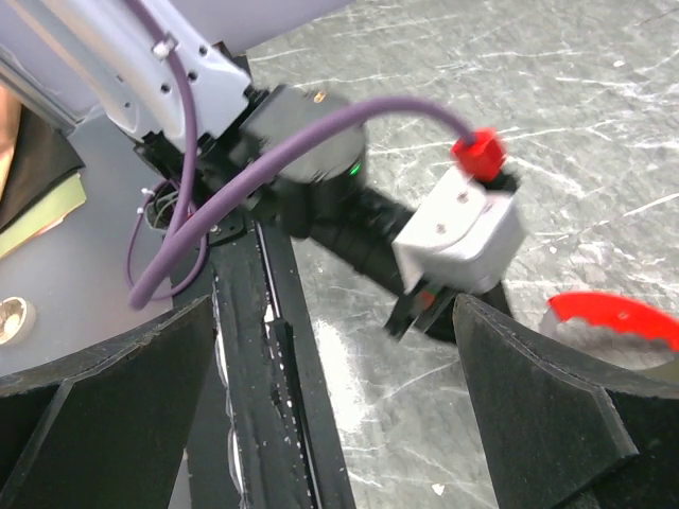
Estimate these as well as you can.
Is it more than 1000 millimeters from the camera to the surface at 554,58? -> Nope.
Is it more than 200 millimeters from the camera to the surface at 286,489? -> Yep.
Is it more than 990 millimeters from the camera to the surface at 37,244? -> Nope.
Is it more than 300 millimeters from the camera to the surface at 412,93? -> Yep.
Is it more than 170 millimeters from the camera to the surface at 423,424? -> Yep.
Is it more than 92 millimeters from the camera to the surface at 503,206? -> Yep.
